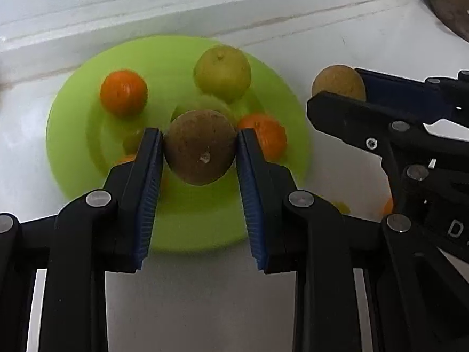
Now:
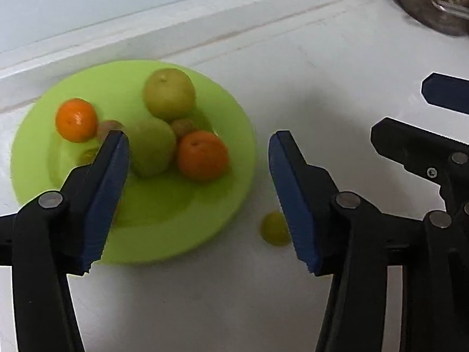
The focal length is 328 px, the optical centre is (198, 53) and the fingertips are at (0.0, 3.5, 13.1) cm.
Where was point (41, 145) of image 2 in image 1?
[80, 118]
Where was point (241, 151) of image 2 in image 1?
[297, 136]
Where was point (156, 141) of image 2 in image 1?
[218, 120]
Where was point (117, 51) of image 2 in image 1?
[163, 25]
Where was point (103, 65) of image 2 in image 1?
[149, 38]
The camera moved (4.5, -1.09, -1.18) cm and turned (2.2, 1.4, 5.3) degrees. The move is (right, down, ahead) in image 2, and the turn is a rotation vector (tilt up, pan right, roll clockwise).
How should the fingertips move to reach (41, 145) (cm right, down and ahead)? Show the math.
Same point in image 1: (80, 118)
Lens distortion: too large to triangulate
Depth ~ 26.9 cm
Right of the camera ~ -14.5 cm
Down from the camera ~ 8.4 cm
Offset = (right, down, depth) - fingertips = (-14.5, 8.4, 26.9) - (0.0, 3.5, 13.1) = (-14.5, 4.9, 13.8) cm
Between the fingers? no
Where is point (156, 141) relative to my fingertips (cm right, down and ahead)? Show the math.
Same point in image 1: (218, 120)
Lens distortion: small
Corrected for the turn = (218, 120) rotated by (-2.2, -1.4, -5.3) degrees = (217, 131)
Disparity in x = 217 - 156 = 61 px
Pixels from centre = 217 - 198 = 19 px
Depth = (focal length * move right - pixels from centre * move ahead) / disparity = (328 * 4.5 - 19 * (-1.18)) / 61 = (1476 - (-22.42)) / 61 = 1498.42 / 61 = 24.6 cm
Right of the camera ~ -3.3 cm
Down from the camera ~ 6.8 cm
Offset = (right, down, depth) - fingertips = (-3.3, 6.8, 24.6) - (0.0, 3.5, 13.1) = (-3.3, 3.3, 11.5) cm
Between the fingers? no
